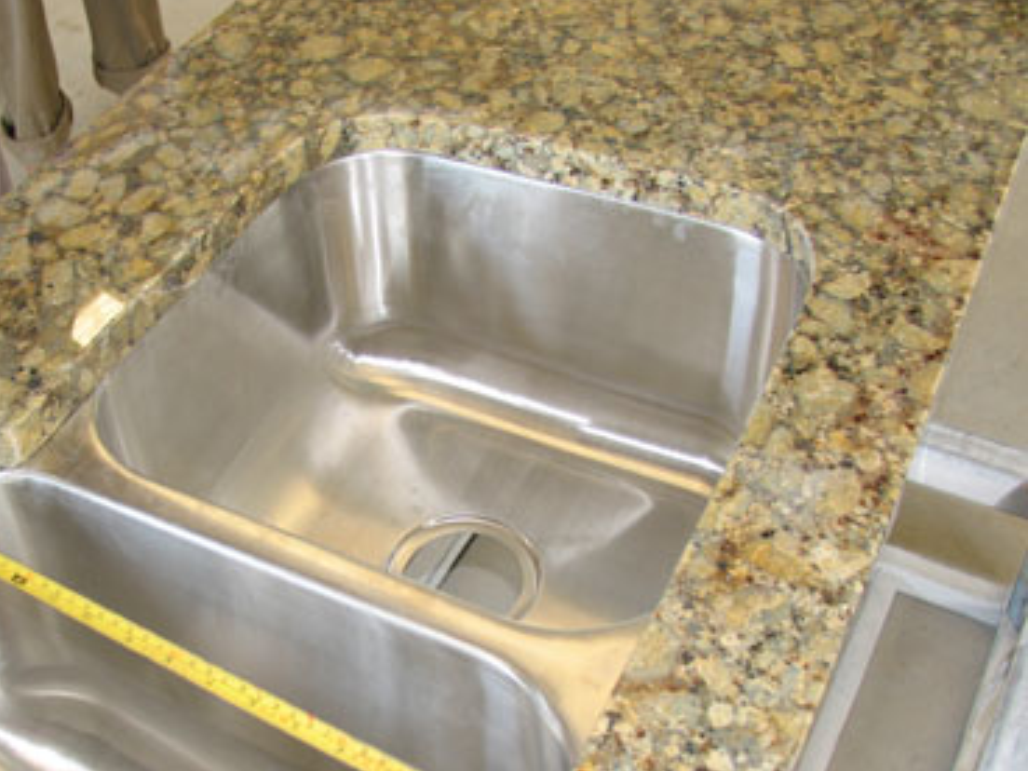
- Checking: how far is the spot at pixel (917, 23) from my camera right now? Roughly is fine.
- That's 100 centimeters.
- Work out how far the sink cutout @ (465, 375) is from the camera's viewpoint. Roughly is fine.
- I'd say 106 centimeters.
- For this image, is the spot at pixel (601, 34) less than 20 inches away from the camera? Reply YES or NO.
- NO
